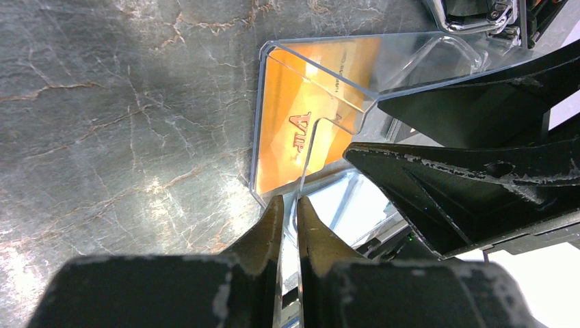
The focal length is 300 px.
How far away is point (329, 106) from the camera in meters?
0.178

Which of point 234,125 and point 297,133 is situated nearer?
point 234,125

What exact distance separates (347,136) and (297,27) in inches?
3.60

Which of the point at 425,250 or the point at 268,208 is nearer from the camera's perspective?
the point at 268,208

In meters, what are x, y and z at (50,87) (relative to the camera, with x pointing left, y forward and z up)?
(0.075, 0.090, 0.024)

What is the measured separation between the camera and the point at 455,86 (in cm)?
17.2

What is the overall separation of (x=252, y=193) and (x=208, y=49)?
0.094 meters

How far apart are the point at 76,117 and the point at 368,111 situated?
6.59 inches

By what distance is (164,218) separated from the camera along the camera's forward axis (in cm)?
15.1

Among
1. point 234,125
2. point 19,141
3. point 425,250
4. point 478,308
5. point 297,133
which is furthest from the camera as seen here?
point 425,250

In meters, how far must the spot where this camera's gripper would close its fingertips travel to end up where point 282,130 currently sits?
0.042

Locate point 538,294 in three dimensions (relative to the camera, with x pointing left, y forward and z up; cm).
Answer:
(-52.4, 63.2, -27.7)

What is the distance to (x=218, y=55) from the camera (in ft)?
0.392

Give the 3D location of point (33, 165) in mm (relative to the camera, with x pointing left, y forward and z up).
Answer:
(89, 100, 0)

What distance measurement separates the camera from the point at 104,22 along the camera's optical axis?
0.295ft

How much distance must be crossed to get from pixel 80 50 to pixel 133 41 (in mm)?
15

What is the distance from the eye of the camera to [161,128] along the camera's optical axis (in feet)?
0.399

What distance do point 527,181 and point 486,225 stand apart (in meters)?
0.041

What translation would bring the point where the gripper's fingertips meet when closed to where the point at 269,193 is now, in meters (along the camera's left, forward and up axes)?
(0.014, 0.045, 0.000)

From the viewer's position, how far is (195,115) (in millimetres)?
129

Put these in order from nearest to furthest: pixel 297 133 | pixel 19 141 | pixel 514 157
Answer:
pixel 19 141 → pixel 514 157 → pixel 297 133

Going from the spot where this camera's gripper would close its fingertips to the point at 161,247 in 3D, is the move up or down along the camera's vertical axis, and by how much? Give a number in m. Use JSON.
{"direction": "down", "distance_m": 0.027}

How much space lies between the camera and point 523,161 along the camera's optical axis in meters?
0.115

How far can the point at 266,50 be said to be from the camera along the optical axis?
0.434 feet

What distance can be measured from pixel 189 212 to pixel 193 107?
0.062 m

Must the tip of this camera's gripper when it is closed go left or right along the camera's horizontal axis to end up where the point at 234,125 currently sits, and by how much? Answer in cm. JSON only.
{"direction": "left", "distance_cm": 2.7}

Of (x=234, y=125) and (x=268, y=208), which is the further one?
(x=234, y=125)
